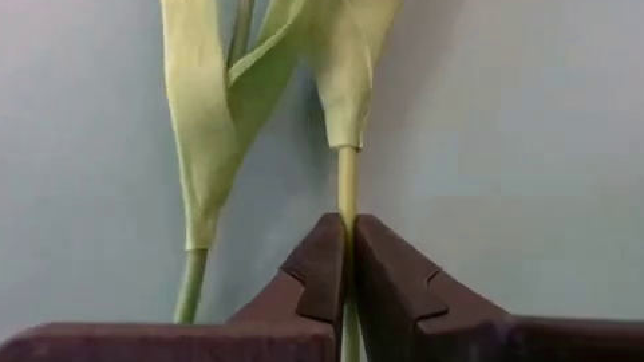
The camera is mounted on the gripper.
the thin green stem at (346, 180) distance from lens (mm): 106
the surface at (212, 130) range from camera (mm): 101
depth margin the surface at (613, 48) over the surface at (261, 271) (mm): 53
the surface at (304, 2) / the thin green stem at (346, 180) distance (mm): 46
